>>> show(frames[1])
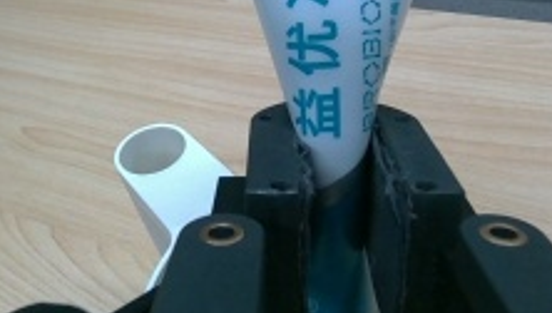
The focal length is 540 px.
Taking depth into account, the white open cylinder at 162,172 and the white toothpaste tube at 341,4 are 9 cm apart.
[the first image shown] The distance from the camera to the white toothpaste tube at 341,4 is 8 cm.
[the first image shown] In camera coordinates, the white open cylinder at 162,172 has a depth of 15 cm.
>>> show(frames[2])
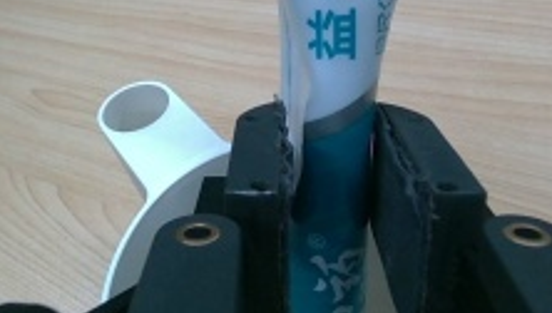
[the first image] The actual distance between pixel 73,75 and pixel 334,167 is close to 32 cm.
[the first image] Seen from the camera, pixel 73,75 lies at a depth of 37 cm.
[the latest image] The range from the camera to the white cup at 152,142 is 15 cm.
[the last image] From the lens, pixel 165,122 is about 15 cm away.
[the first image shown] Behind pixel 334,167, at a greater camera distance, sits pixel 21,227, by 18 cm.
